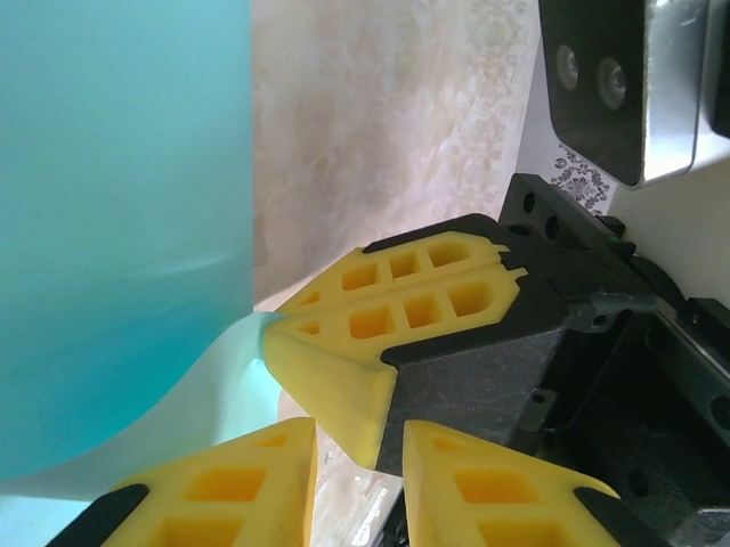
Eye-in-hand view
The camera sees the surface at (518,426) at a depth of ten centimetres.
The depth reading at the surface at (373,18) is sixteen centimetres.
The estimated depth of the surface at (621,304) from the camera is nine centimetres.
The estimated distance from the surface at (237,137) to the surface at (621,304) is ten centimetres.
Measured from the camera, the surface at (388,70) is eighteen centimetres away.
